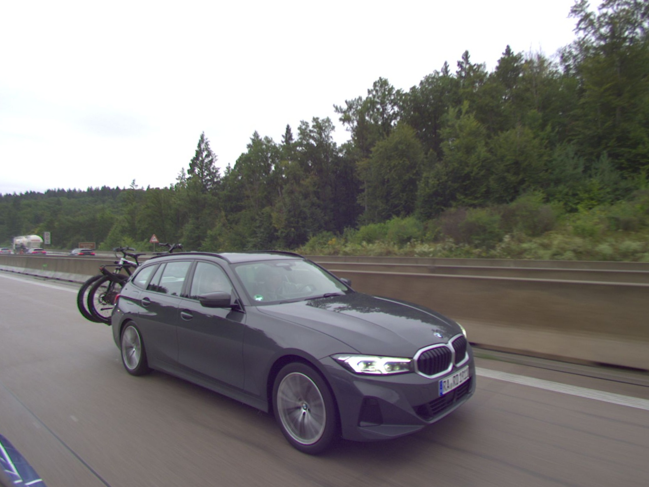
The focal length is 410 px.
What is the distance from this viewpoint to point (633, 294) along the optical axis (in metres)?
4.89

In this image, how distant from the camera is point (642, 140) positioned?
135 feet

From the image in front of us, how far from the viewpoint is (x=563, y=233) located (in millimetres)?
27643

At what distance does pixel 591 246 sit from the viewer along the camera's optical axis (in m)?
24.7

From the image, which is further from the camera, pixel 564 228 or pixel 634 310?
pixel 564 228

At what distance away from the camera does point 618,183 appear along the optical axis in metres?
42.7

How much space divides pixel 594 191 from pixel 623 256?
17.4 metres

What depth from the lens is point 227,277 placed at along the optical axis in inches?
244

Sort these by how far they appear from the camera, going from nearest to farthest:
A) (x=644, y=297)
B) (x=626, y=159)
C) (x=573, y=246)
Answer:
(x=644, y=297), (x=573, y=246), (x=626, y=159)

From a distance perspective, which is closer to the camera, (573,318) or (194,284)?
(573,318)

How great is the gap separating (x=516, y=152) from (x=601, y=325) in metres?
42.2

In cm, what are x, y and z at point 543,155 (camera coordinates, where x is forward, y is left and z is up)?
(4459, -2373, 928)

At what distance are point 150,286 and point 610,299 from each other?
6533mm

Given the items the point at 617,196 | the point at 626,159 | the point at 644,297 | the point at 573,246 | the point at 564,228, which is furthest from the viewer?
the point at 626,159

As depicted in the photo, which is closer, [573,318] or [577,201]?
[573,318]

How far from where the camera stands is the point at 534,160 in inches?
1631

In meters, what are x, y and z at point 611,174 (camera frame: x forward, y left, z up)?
(38.57, -26.89, 6.27)

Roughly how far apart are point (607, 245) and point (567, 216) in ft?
44.7

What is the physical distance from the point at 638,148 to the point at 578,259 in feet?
85.0

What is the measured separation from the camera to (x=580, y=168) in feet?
128

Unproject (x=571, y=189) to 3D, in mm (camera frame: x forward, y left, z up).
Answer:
(39880, -23916, 5059)

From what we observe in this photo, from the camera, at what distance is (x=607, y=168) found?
3863 cm

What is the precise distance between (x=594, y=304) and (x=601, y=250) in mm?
22575
